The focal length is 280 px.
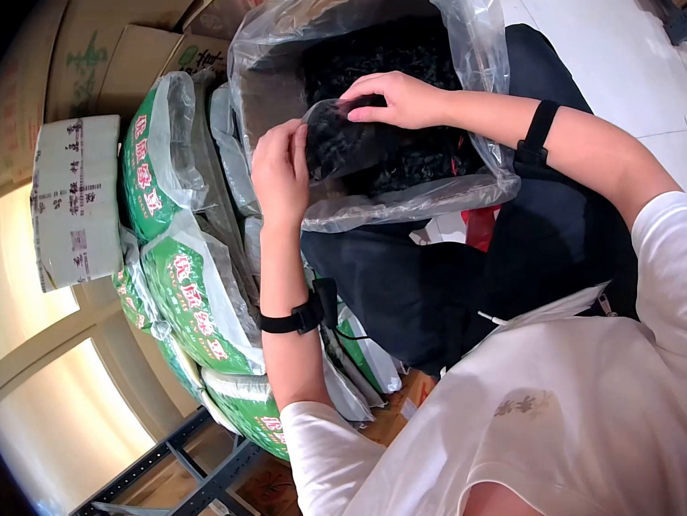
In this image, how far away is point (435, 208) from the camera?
14.13 inches

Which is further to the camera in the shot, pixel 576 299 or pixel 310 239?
pixel 310 239

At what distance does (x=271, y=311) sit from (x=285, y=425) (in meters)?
0.15

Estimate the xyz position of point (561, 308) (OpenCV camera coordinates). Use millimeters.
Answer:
(276, 66, 277)

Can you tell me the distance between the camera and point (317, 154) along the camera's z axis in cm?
36.1

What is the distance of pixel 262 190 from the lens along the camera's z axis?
0.32 m

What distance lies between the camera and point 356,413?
780mm

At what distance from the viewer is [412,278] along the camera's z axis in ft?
1.54

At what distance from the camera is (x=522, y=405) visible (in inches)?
7.60

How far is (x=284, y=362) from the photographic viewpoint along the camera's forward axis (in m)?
0.33

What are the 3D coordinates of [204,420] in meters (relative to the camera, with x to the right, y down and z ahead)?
(-0.799, 0.875, 1.228)

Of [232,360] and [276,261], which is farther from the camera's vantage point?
[232,360]

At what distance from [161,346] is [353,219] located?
110.1cm

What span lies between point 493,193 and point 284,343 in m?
0.32

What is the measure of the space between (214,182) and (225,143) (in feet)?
0.39

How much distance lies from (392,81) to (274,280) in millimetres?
278

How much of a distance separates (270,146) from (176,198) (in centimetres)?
37.5

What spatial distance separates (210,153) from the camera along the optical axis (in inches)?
23.78

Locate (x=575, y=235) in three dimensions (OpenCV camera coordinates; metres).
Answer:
(0.293, -0.029, 0.268)

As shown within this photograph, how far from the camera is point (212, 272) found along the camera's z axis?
0.53 metres
